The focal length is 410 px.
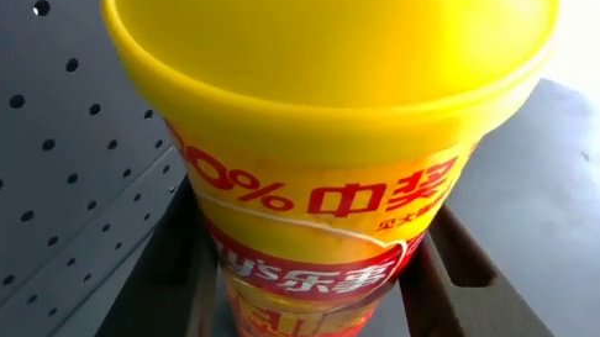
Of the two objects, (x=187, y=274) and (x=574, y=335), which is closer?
(x=187, y=274)

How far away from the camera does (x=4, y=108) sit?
6.11 inches

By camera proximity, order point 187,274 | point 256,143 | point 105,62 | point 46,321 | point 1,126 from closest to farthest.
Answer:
point 256,143
point 187,274
point 1,126
point 105,62
point 46,321

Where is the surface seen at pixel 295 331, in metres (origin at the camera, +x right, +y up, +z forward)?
(-0.001, -0.041, 0.101)

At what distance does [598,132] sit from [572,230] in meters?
0.101

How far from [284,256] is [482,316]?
0.036 metres

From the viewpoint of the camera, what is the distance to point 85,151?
20.1 cm

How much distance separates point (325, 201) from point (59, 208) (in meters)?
0.194

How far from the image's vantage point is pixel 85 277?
239mm

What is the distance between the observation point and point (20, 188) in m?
0.176

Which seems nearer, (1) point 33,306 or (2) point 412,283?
(2) point 412,283

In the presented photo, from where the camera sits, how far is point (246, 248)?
0.242 ft

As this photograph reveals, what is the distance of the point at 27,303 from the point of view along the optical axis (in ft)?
0.681

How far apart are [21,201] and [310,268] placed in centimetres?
17.0

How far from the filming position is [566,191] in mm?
295

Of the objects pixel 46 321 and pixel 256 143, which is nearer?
pixel 256 143

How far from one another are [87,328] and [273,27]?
24.4cm

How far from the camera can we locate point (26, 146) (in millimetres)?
171

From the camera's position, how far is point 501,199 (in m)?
0.289

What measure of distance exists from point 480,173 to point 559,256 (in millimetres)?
72

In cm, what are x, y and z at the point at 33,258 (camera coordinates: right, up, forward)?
(-13.9, -4.7, 20.0)

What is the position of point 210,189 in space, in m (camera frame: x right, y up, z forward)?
(-0.014, -0.003, 0.064)

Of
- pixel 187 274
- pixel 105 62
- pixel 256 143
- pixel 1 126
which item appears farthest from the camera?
pixel 105 62
